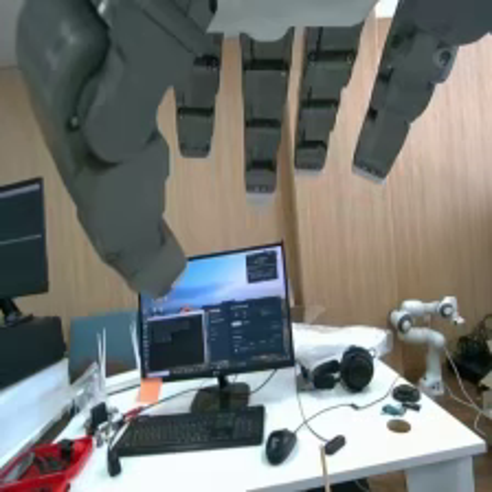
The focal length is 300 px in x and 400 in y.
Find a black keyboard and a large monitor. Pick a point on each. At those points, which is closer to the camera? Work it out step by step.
Black keyboard: at (148, 433), depth ≈ 89.1 cm
Large monitor: at (227, 312), depth ≈ 104.8 cm
Compare the depths: 89.1 < 104.8
Answer: black keyboard
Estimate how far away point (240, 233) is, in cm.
284.1
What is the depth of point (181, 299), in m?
1.071
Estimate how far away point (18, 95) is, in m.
2.714
